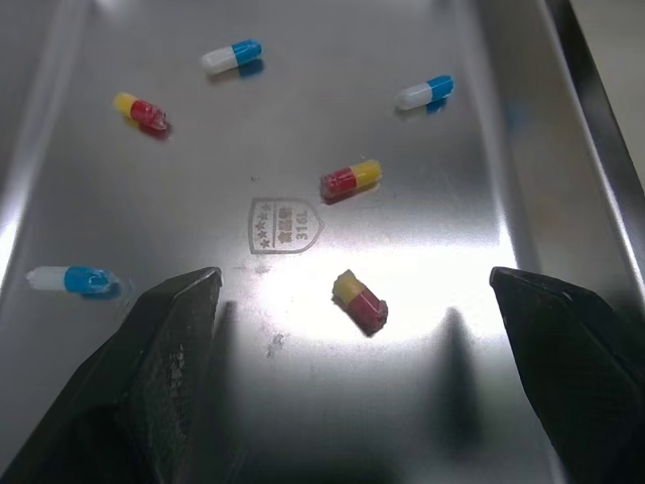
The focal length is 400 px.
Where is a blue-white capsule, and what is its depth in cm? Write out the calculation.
Position in the image: (238, 54)
Endpoints: (202, 66), (261, 46)
Size in pixels = √((261 - 202)² + (66 - 46)²) = 62 px
Actual size ≈ 2.4 cm
Depth = focal length · actual size / size in pixels = 400 · 2.4 / 62 = 15.5 cm
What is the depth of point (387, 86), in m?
0.153
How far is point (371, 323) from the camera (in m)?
0.113
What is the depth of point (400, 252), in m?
0.127
